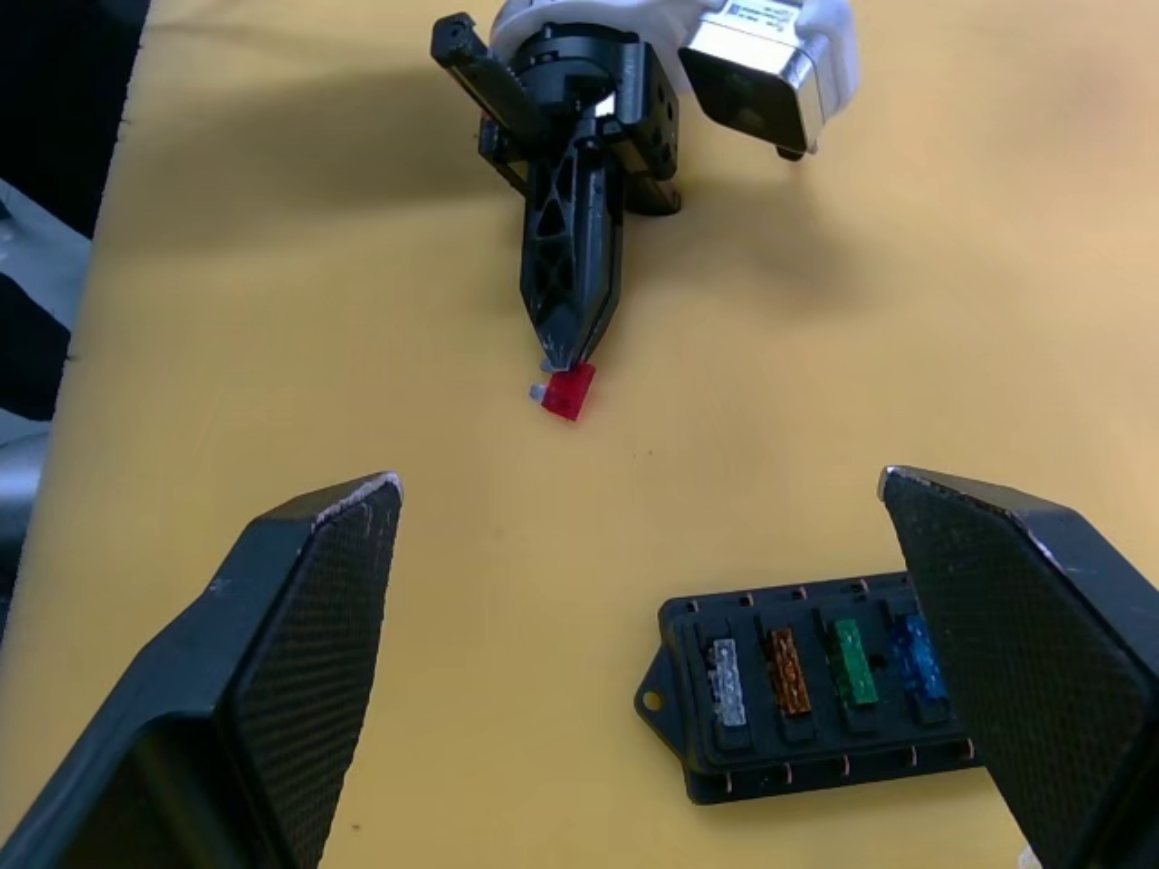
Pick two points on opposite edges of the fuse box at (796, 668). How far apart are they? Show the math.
Physical size: about 5.1 cm
Edge pixels: (785, 588), (814, 788)
Size in the image = sqrt((814 - 785)^2 + (788 - 588)^2) = 202 px
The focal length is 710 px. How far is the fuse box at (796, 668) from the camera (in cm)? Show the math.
Depth = focal length * physical size / size in the image = 710 * 5.1 / 202 = 17.9 cm
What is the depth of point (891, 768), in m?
0.174
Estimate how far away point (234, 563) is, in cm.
6.9
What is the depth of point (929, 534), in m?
0.092
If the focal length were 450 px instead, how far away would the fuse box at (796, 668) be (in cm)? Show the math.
Depth = focal length * physical size / size in the image = 450 * 5.1 / 202 = 11.4 cm
